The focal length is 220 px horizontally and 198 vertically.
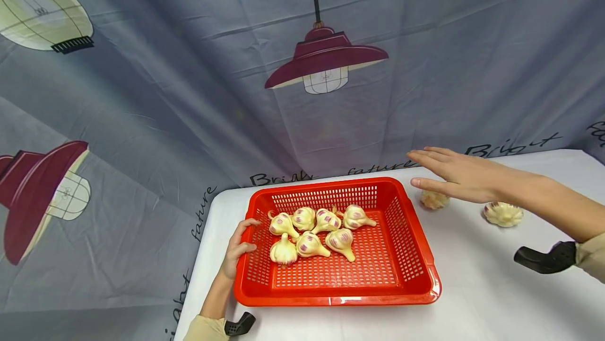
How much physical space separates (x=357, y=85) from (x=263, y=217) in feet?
1.260

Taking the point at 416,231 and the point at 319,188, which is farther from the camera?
the point at 319,188

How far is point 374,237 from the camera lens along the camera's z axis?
1.709 feet

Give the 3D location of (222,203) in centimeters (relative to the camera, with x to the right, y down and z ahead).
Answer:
(-22.6, 11.3, 69.2)

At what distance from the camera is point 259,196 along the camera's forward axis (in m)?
0.534

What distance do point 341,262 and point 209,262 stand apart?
33.2 cm

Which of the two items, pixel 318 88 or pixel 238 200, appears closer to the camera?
pixel 318 88

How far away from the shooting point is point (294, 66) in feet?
1.185

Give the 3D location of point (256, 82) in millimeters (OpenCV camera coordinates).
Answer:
(-65, -161, 371)

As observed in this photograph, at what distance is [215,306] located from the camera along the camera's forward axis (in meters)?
0.417

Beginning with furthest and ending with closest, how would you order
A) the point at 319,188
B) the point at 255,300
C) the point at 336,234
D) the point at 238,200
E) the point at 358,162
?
the point at 238,200, the point at 358,162, the point at 319,188, the point at 336,234, the point at 255,300

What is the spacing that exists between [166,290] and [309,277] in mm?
302

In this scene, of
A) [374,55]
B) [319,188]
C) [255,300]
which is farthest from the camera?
[319,188]

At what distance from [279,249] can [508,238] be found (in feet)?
1.585

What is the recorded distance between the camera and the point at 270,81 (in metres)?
0.369

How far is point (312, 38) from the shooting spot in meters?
0.331

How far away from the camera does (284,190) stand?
0.540m

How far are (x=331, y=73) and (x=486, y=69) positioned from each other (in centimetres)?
28.2

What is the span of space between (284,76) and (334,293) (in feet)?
1.371

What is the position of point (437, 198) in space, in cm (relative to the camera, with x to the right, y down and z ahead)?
(32.2, 7.0, 51.1)

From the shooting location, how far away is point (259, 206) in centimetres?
54.3

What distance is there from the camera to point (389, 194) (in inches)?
19.82

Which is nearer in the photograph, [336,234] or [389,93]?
[389,93]
